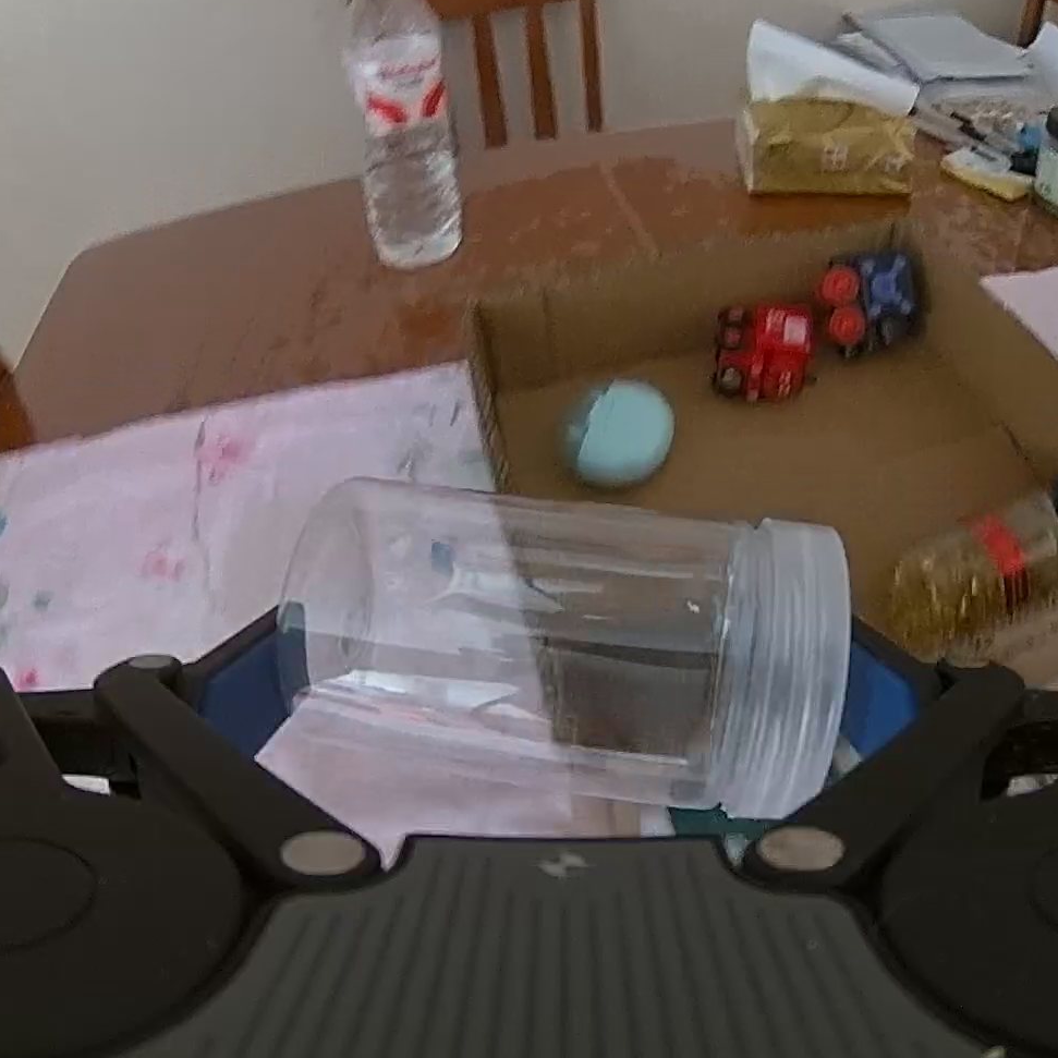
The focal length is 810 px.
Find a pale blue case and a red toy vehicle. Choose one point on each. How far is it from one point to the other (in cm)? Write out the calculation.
Pale blue case: pixel (618, 434), depth ≈ 36.2 cm
Red toy vehicle: pixel (765, 350), depth ≈ 39.2 cm
Difference in the image plane ≈ 8.6 cm
Depth difference = 39.2 - 36.2 = 3.0 cm
Straight-line distance = √(difference in the image plane² + depth difference²) = √(8.6² + 3.0²) = 9.1 cm
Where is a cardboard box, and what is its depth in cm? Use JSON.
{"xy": [932, 301], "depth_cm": 40.6}
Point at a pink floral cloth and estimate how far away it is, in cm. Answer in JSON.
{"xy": [136, 519], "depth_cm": 38.8}
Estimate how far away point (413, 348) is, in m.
0.483
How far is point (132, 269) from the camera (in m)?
0.599
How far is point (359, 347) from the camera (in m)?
0.490
